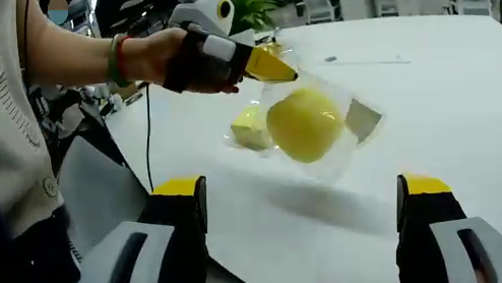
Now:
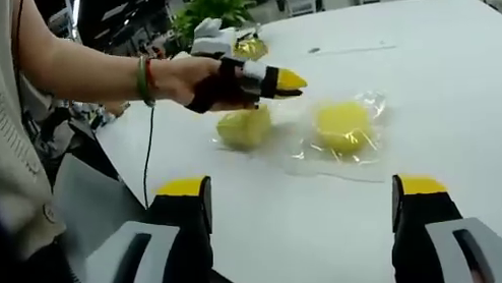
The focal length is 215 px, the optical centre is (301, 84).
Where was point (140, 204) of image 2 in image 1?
[145, 190]
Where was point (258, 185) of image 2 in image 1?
[266, 183]
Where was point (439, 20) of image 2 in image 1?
[454, 38]
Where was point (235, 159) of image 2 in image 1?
[245, 156]
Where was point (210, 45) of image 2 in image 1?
moved
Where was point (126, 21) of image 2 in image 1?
[144, 13]
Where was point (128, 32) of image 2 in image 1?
[145, 23]
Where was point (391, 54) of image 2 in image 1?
[405, 68]
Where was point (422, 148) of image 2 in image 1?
[426, 160]
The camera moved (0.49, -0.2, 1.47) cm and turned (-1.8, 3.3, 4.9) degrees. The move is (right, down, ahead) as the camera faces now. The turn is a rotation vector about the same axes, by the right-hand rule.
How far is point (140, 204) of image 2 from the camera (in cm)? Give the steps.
In image 1: (145, 190)
Lens distortion: too large to triangulate
Estimated depth ≈ 27.7 cm
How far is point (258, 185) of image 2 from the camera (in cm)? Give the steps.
In image 1: (266, 183)
Lens distortion: too large to triangulate
Estimated depth ≈ 27.7 cm
